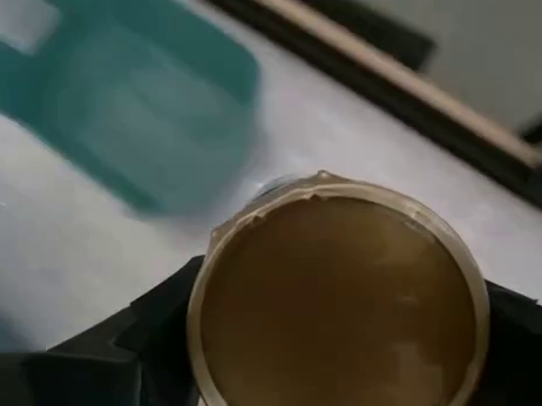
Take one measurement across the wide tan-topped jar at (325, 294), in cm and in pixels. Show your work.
True size ≈ 5.9 cm
Edges: (192, 294), (485, 294)
Size in pixels = 485 - 192 = 293 px
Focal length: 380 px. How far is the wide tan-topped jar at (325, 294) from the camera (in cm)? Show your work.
Depth = focal length · true size / size in pixels = 380 · 5.9 / 293 = 7.7 cm
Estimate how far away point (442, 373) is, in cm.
7.7
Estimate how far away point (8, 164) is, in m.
0.344
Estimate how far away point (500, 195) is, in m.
0.324
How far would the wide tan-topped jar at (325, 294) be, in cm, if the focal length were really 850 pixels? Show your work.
Depth = focal length · true size / size in pixels = 850 · 5.9 / 293 = 17.1 cm
